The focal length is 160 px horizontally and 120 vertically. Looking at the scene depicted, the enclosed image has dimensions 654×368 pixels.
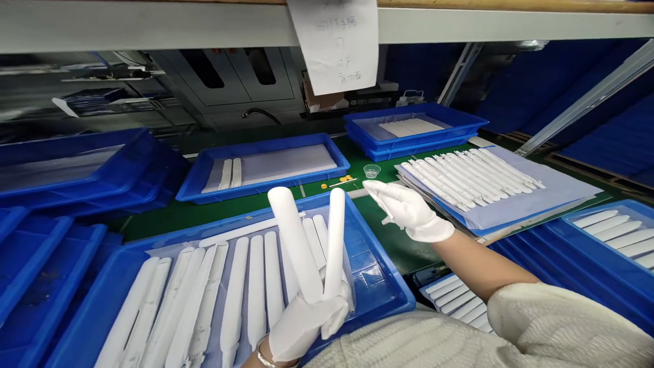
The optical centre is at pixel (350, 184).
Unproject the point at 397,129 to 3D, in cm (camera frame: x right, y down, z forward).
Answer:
(24.3, -38.0, 83.1)

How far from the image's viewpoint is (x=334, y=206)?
0.255m

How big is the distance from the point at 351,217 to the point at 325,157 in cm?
42.7

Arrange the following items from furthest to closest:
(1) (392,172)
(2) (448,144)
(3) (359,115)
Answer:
(3) (359,115)
(2) (448,144)
(1) (392,172)

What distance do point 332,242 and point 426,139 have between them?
669 mm

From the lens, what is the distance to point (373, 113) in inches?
34.67

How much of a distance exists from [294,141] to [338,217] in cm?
74.0

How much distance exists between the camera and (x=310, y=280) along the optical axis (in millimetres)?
226

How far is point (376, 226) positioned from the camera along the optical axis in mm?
519

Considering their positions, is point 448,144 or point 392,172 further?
point 448,144

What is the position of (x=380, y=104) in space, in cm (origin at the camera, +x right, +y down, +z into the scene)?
(24.5, -85.5, 129.6)

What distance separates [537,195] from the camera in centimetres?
47.6

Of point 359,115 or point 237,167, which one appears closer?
point 237,167

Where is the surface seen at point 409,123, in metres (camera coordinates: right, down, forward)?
(0.321, -0.433, 0.866)

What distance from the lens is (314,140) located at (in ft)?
2.780

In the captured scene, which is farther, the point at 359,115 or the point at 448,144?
the point at 359,115

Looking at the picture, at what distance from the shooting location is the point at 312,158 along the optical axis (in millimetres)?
727

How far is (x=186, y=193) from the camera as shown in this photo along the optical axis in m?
0.525

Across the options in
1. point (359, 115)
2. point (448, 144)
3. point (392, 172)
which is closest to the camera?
point (392, 172)

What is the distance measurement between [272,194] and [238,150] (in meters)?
0.742

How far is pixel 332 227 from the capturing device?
0.813ft

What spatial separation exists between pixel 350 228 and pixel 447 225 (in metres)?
0.238

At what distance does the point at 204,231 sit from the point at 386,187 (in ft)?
1.756
